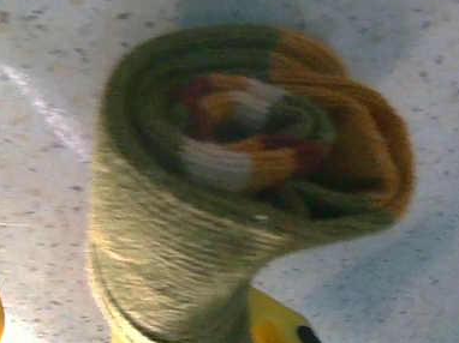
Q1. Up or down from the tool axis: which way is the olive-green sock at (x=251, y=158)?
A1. up

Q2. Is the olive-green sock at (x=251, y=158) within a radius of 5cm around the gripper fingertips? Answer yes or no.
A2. yes

